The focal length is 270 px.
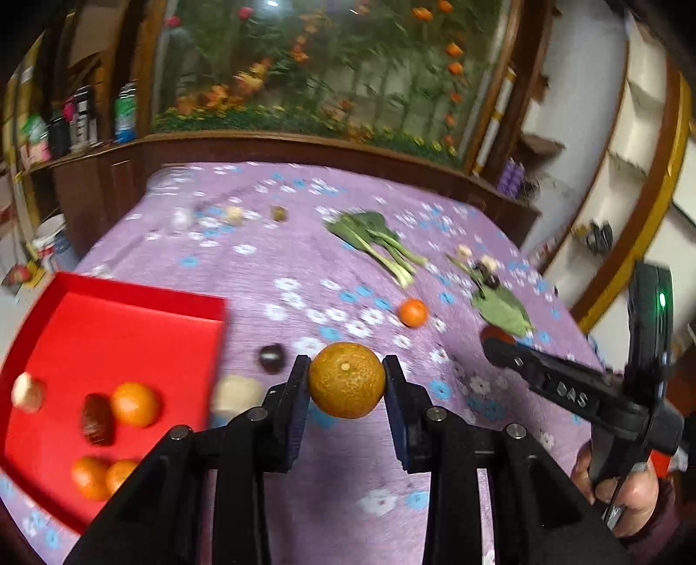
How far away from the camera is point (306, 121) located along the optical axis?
1100 mm

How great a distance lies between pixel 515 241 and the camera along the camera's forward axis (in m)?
1.513

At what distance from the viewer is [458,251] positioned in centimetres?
46.5

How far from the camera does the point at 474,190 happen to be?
1.367 meters

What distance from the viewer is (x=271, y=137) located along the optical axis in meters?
1.042

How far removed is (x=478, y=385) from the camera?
256 millimetres

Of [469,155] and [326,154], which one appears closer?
[326,154]

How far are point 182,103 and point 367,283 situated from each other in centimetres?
134.8

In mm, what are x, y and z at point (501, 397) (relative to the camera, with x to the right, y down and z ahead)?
(172, 117, 246)

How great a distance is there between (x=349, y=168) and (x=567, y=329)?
116.8 centimetres

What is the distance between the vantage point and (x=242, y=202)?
435 millimetres

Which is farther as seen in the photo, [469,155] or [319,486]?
[469,155]

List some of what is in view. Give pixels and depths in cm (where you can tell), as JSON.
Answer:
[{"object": "red tray", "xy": [144, 304], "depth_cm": 21.4}, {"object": "yellow-orange tangerine", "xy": [346, 380], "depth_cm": 10.0}, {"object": "pale chunk", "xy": [27, 392]}, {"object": "brown date", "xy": [98, 419]}]

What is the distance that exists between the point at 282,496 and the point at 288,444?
124 mm

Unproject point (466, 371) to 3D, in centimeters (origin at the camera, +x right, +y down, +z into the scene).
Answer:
(13.2, 8.8, 26.7)

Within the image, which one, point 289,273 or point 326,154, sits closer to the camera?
point 289,273

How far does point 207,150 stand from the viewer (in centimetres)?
101.7

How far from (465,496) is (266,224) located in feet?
1.368
